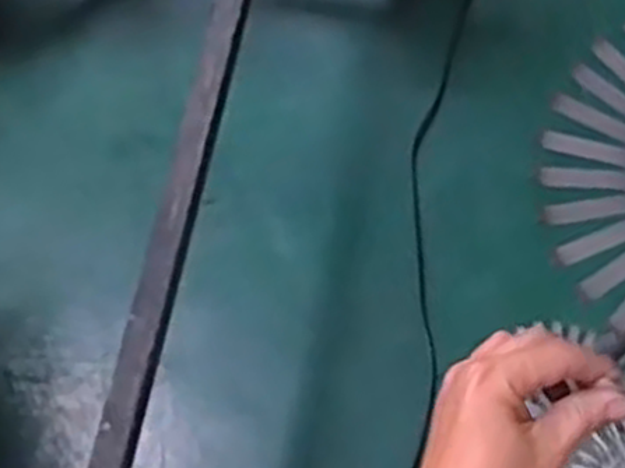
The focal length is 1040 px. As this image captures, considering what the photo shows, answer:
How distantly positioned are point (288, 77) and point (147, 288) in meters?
0.50

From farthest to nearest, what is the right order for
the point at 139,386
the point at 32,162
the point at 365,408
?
the point at 32,162 → the point at 365,408 → the point at 139,386

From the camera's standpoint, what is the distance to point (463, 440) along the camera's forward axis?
467 millimetres

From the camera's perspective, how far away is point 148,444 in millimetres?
1259

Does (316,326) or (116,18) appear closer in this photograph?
(316,326)

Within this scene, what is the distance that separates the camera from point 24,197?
1.38 m

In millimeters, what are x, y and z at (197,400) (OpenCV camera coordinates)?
(-130, 192, 1271)

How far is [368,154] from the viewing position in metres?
1.34

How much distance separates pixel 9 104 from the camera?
1.44 meters

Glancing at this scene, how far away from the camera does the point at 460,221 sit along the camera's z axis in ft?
4.14

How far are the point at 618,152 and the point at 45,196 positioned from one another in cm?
99.5

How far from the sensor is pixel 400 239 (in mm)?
1288

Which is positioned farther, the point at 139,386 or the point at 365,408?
the point at 365,408

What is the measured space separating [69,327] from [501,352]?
0.89 metres

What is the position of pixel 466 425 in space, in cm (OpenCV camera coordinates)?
(6.9, 8.5, 46.9)

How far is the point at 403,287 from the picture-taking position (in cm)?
127.3

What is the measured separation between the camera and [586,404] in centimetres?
49.1

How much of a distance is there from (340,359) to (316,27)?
0.45 meters

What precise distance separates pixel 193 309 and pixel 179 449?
0.16 m

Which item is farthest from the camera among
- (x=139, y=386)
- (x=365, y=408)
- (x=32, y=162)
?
(x=32, y=162)

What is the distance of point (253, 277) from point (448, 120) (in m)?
0.31

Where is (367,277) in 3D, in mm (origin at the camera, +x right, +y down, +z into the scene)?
(68, 52, 1285)
